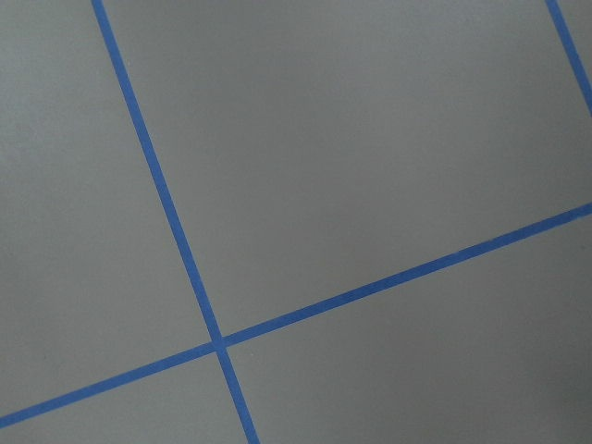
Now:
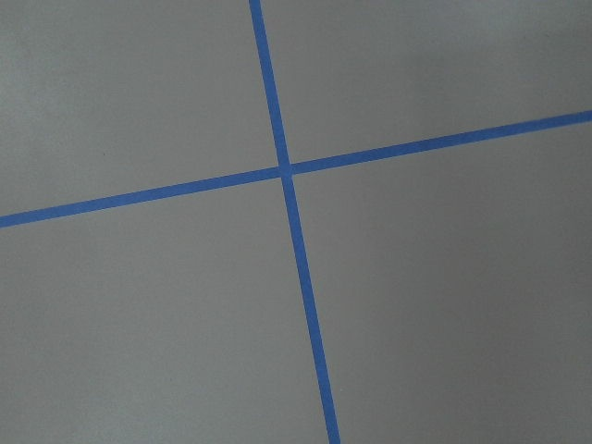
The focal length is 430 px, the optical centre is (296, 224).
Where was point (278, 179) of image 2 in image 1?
[214, 354]
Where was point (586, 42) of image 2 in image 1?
[491, 167]
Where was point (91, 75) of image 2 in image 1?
[19, 283]
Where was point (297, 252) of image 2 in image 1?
[244, 422]
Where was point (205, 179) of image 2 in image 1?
[144, 366]
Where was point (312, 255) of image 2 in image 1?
[258, 422]
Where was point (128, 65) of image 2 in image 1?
[52, 268]
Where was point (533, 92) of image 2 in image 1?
[445, 226]
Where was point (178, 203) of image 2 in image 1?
[122, 392]
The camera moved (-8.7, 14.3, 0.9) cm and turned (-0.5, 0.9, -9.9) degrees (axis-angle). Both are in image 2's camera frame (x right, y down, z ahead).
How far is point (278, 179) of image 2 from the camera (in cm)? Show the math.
Same point in image 1: (214, 354)
Lens distortion: small
Corrected for the turn = (214, 354) rotated by (0.5, -0.9, 9.9) degrees = (186, 334)
Disparity in y = 334 - 179 = 155 px
Pixels from centre = 334 - 224 = 110 px
Depth = (focal length * move down - pixels from centre * move ahead) / disparity = (430 * 14.3 - 110 * 0.9) / 155 = (6149 - 99) / 155 = 6050 / 155 = 39.0 cm
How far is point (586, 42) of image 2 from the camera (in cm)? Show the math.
Same point in image 1: (491, 167)
Lens distortion: small
Corrected for the turn = (491, 167) rotated by (0.5, -0.9, 9.9) degrees = (490, 197)
Disparity in y = 197 - 42 = 155 px
Pixels from centre = 197 - 224 = -27 px
Depth = (focal length * move down - pixels from centre * move ahead) / disparity = (430 * 14.3 - (-27) * 0.9) / 155 = (6149 - (-24.3)) / 155 = 6173.3 / 155 = 39.8 cm
